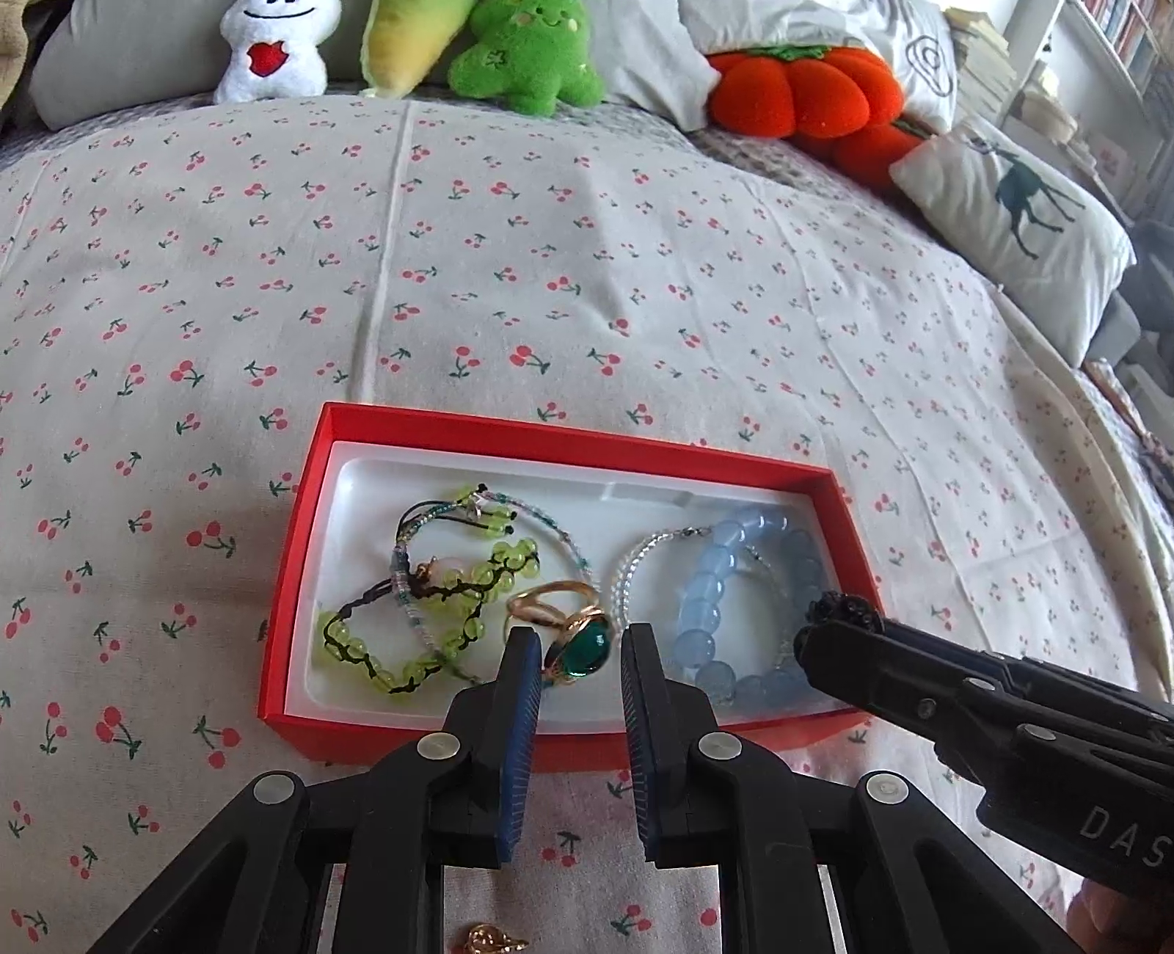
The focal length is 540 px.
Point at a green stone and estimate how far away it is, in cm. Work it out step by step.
Location: (585, 654)
Edge pixels: (565, 674), (609, 630)
Apparent size = √((609 − 565)² + (674 − 630)²) = 62 px
Actual size ≈ 1.6 cm
Depth = focal length × actual size / apparent size = 540 × 1.6 / 62 = 13.9 cm
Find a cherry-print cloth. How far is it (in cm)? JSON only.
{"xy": [205, 276], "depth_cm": 22.1}
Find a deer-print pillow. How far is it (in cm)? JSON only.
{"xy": [968, 203], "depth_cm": 53.3}
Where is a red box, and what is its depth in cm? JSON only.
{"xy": [320, 740], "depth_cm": 10.9}
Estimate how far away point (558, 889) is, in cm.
13.0
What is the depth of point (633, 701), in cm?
9.1
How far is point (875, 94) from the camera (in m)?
0.529
